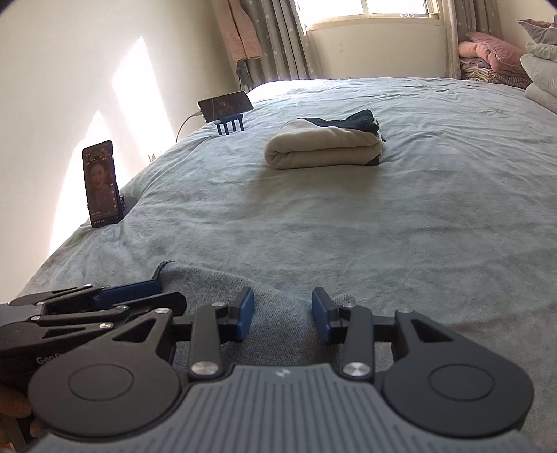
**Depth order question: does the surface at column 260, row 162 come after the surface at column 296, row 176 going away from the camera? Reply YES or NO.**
YES.

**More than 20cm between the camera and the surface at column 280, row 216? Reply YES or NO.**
YES.

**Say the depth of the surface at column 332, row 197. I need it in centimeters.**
Around 32.4cm.

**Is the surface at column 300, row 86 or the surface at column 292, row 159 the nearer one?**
The surface at column 292, row 159.

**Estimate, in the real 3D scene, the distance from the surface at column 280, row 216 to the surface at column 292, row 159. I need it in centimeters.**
Around 13.6cm.

